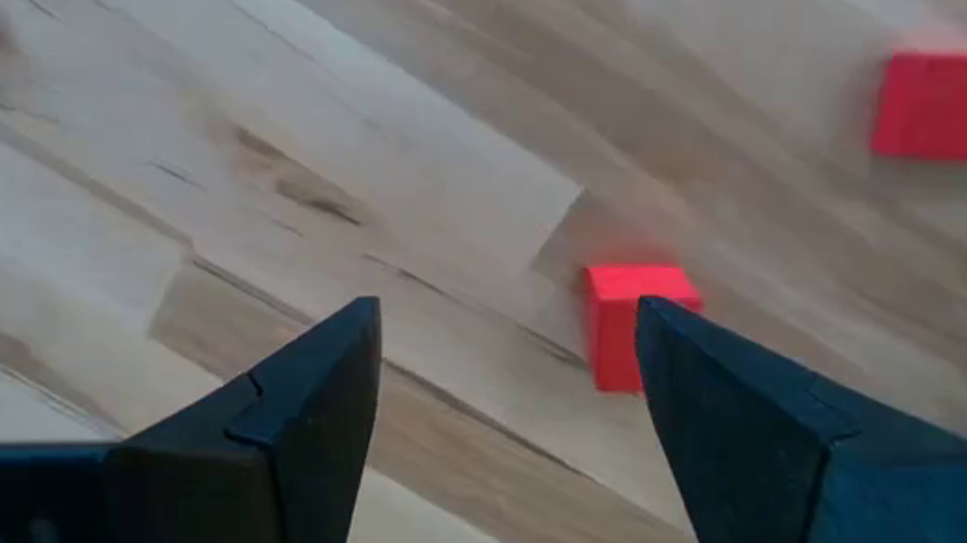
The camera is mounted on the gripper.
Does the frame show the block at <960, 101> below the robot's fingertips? no
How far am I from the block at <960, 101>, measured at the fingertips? 6.1 in
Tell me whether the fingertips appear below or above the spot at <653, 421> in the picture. above
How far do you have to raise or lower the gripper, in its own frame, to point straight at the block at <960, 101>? up: 1.0 in
